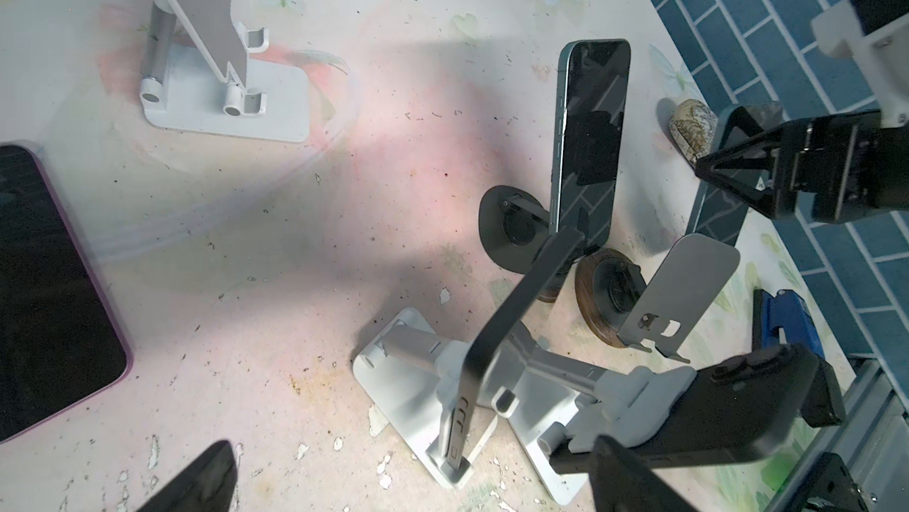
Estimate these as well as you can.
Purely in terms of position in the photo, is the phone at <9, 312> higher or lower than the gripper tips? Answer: Higher
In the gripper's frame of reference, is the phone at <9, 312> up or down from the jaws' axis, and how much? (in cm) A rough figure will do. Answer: 3 centimetres down
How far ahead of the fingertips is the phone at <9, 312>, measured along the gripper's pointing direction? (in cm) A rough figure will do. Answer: 10 centimetres
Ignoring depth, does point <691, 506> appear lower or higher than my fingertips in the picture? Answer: Lower
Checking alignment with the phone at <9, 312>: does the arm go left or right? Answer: Left
